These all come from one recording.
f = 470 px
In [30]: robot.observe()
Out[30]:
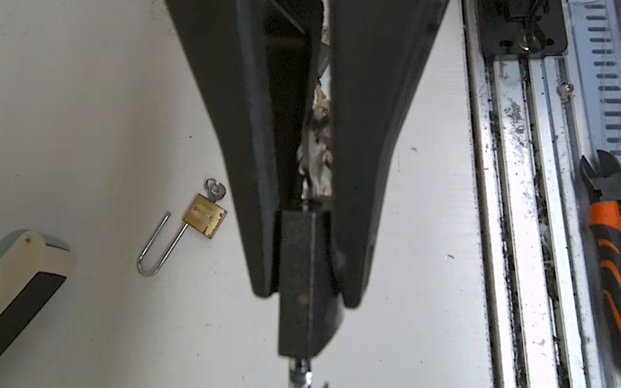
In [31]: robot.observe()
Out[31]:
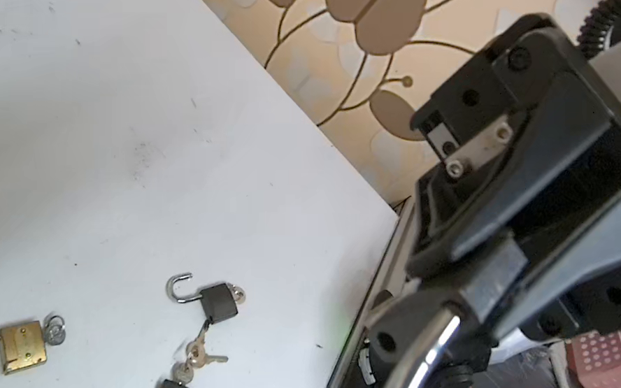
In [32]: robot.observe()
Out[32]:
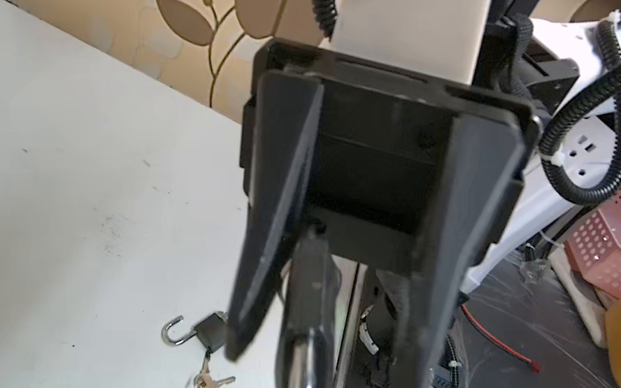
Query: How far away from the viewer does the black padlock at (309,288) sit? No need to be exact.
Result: 111 mm.
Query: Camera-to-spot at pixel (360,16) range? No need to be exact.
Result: 155 mm.
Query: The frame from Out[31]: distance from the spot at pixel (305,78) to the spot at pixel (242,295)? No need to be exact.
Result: 407 mm.
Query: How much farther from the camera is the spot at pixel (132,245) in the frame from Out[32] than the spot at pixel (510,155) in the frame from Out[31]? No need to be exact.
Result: 402 mm.
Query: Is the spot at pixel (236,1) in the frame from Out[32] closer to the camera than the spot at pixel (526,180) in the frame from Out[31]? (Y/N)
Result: N.
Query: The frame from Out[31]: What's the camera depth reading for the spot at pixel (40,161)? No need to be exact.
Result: 419 mm.
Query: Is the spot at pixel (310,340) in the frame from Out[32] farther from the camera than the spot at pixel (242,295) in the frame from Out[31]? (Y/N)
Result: N.
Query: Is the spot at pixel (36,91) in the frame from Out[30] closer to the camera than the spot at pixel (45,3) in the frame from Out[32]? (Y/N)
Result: Y.
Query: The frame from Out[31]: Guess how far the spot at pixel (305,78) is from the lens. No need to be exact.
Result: 775 mm.
